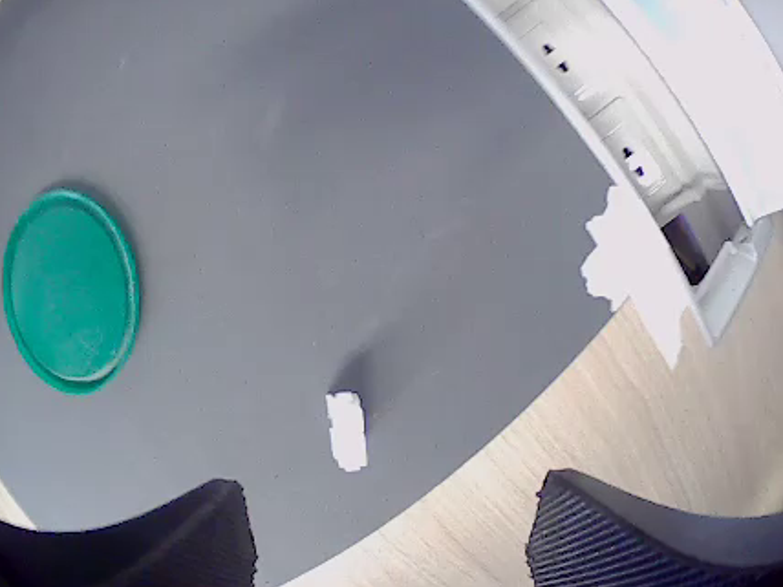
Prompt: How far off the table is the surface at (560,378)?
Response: approximately 0.0 inches

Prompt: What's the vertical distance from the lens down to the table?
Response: approximately 7.8 inches

